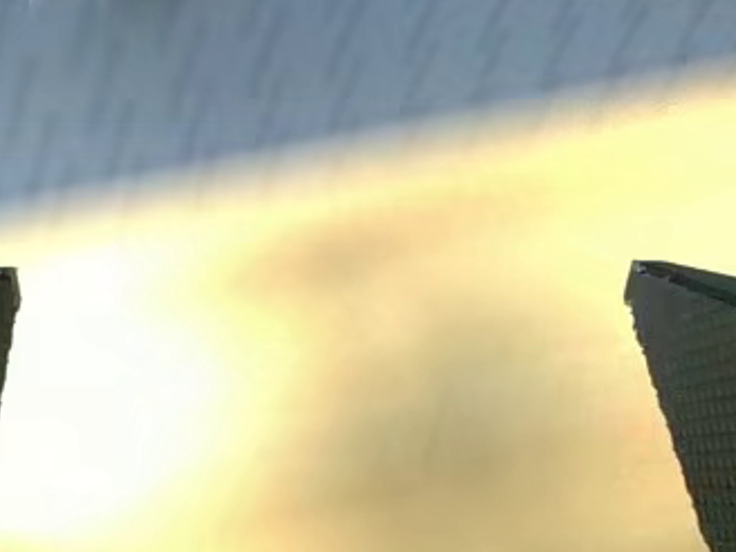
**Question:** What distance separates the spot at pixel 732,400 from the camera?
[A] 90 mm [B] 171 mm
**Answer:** [A]

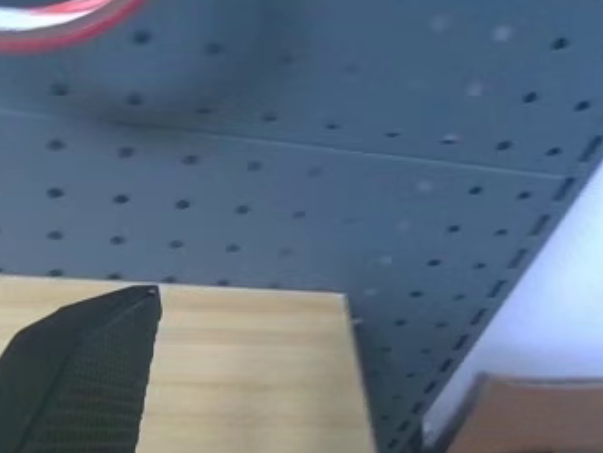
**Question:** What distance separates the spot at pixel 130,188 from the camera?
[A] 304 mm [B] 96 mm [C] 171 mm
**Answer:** [A]

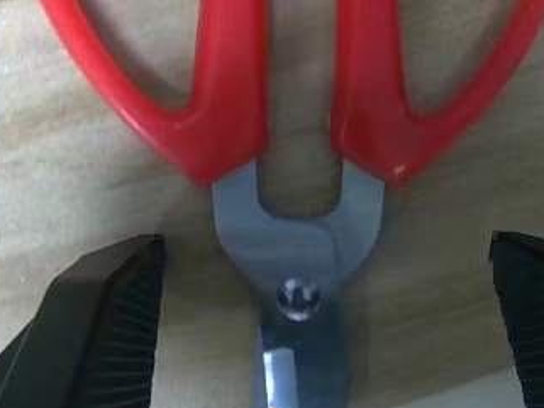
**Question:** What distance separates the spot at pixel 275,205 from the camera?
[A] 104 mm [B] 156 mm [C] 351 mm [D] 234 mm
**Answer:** [A]

